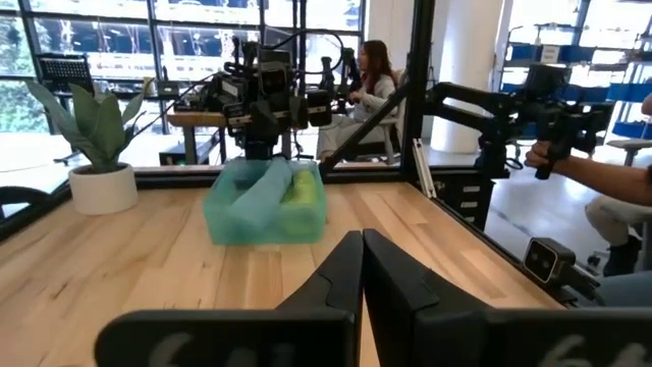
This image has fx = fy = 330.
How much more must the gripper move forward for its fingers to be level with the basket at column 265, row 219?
Approximately 34.2 centimetres.
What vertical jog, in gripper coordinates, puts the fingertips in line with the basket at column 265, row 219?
It's 15.5 centimetres down.
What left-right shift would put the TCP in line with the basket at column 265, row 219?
About 10.5 centimetres to the left.
